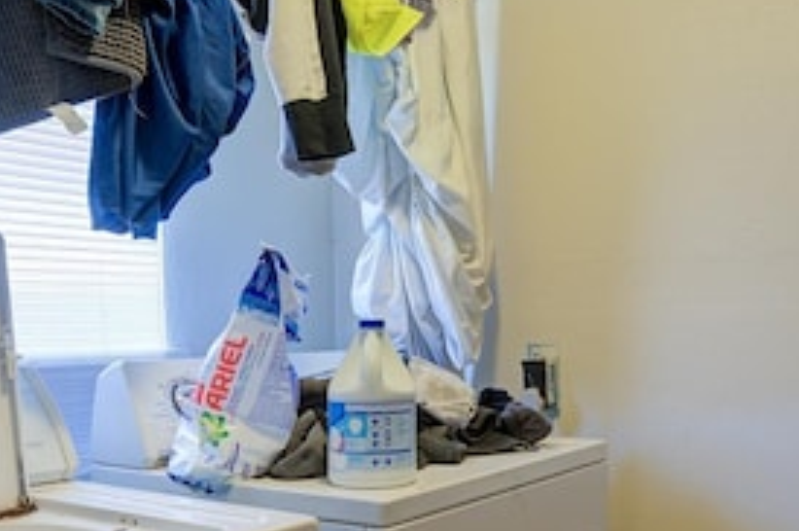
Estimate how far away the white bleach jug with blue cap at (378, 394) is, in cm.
143.8
